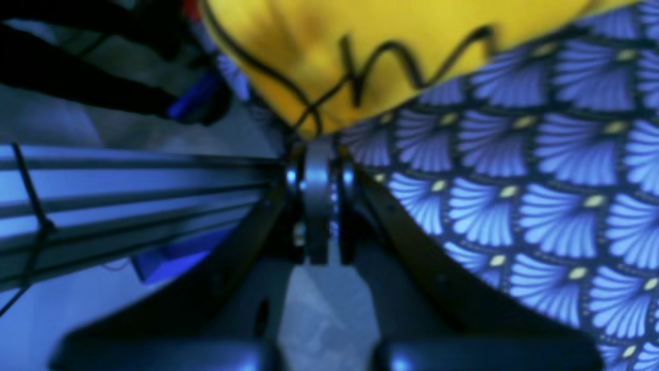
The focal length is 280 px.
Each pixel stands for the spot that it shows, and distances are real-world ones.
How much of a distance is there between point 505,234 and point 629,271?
0.136ft

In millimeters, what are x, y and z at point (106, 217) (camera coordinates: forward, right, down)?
(165, -132, 18)

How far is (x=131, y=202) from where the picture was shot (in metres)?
0.18

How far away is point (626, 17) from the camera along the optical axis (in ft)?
0.31

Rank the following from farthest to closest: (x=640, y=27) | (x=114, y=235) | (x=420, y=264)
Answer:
(x=114, y=235) → (x=640, y=27) → (x=420, y=264)

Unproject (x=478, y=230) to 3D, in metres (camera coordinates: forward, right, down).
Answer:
(0.116, 0.061, 0.018)

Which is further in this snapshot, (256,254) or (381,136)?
(381,136)

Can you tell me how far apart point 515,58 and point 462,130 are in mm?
32

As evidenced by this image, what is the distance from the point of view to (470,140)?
11.5 centimetres

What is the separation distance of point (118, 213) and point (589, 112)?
238 millimetres

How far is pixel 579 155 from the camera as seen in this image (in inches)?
4.03

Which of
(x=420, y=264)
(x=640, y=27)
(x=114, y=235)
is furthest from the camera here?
(x=114, y=235)

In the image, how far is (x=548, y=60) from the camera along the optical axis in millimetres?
104

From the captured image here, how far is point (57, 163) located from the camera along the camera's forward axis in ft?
0.53

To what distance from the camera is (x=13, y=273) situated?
154mm

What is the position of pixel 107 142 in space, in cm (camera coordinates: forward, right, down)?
(125.1, -99.4, -19.2)

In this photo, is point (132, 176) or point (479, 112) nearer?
point (479, 112)

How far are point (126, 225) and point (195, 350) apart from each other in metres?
0.19

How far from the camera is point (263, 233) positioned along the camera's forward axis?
0.07 m

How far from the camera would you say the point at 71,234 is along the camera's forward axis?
0.509 ft

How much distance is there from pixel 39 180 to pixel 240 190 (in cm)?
14.2

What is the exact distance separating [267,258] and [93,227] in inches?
5.97

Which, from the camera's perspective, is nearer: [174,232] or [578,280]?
[578,280]
